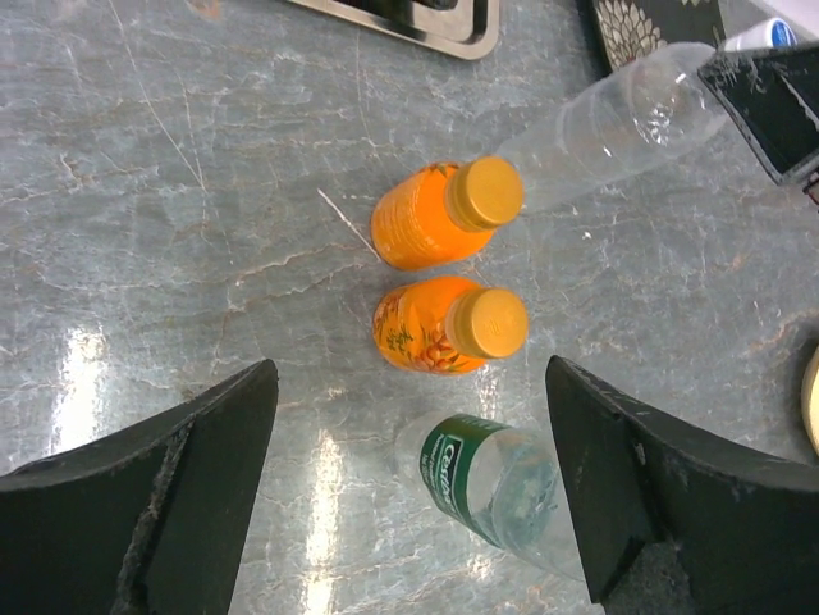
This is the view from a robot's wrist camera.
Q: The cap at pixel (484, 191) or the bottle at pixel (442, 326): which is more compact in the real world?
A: The cap.
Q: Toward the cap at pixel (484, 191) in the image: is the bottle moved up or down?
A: Up.
